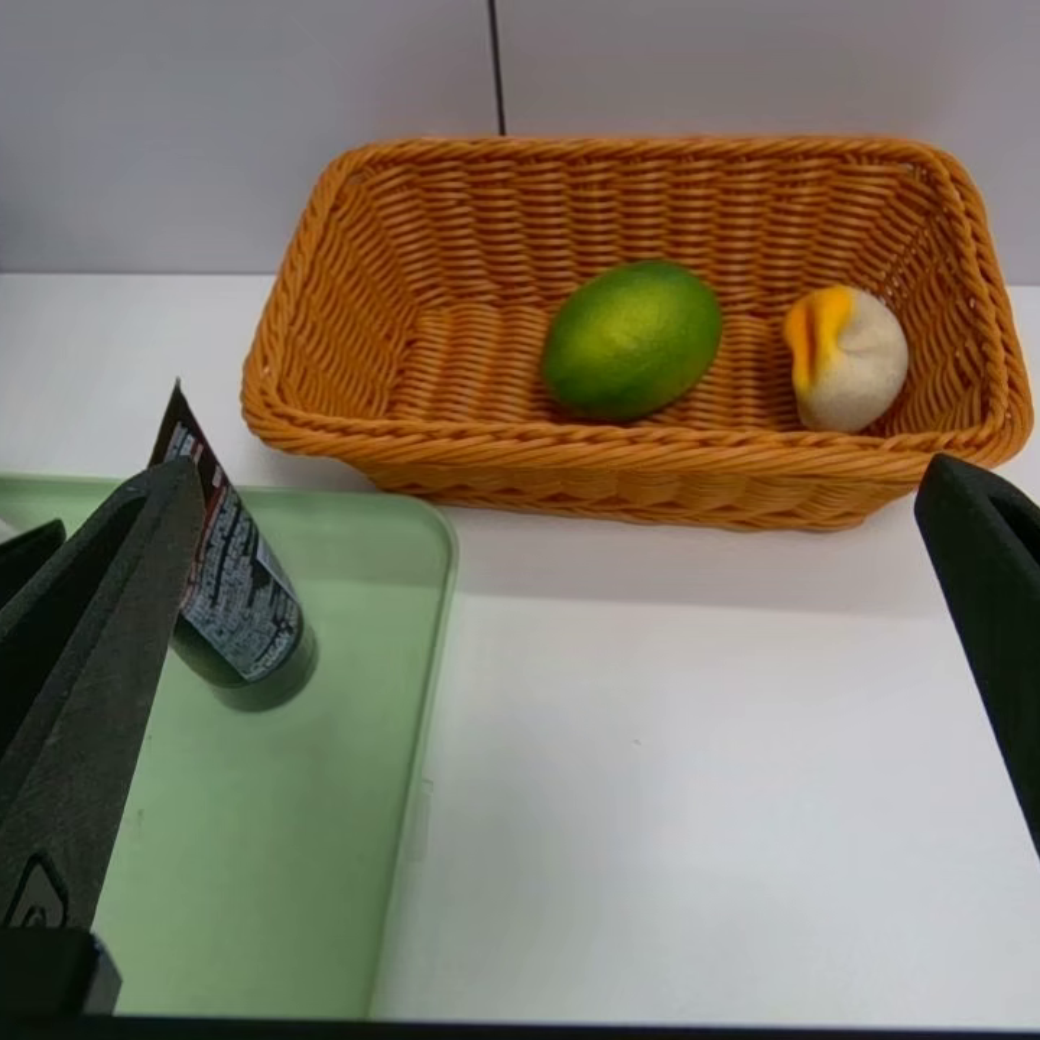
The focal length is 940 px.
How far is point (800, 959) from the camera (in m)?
0.312
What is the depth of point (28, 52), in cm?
45.1
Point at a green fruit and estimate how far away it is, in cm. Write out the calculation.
Pixel: (637, 327)
Opposite edges: (545, 384), (716, 298)
Size in pixels = sqrt((716 - 545)^2 + (384 - 298)^2) = 191 px
Actual size: about 8.2 cm
Depth = focal length * actual size / size in pixels = 940 * 8.2 / 191 = 40.4 cm
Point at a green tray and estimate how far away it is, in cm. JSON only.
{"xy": [253, 868], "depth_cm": 34.6}
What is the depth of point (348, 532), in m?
0.433
